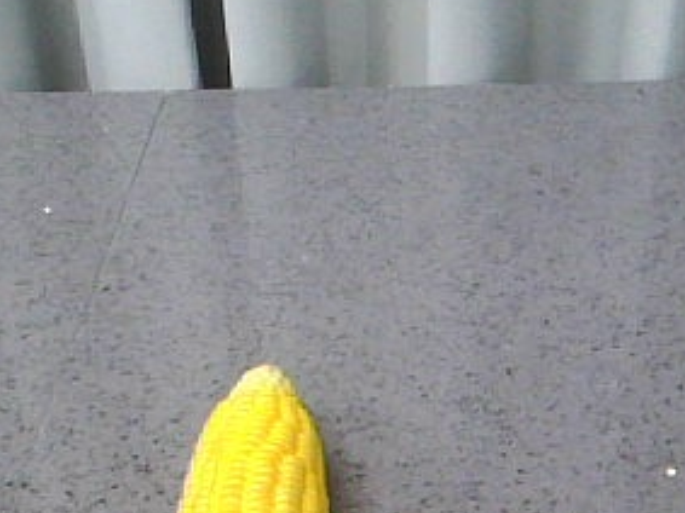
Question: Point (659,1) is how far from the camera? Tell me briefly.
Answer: Somewhere near 67.5 centimeters.

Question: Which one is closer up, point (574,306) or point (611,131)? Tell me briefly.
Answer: Should be point (574,306).

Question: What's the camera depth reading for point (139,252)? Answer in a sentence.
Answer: It's roughly 54.8 centimeters from the lens.

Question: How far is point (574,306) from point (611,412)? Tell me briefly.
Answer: Straight line: 7.0 centimeters.

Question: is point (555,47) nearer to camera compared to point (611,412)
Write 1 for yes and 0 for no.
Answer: 0

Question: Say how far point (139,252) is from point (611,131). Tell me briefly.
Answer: Looks like 25.8 centimeters.

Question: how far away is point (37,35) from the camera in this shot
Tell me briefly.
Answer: 72.4 centimeters or so.

